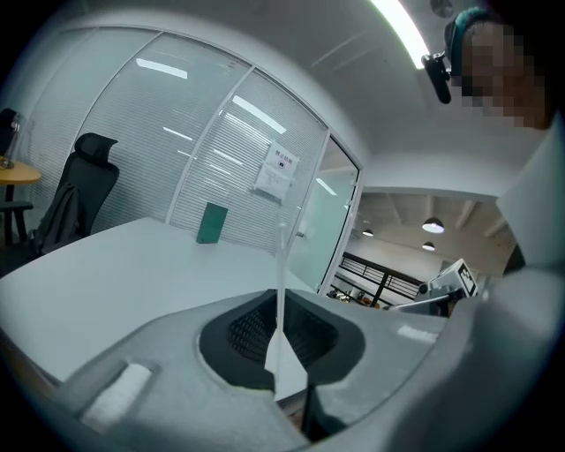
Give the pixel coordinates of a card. x=212, y=224
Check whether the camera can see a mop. no
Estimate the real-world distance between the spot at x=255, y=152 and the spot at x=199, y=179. 523 millimeters
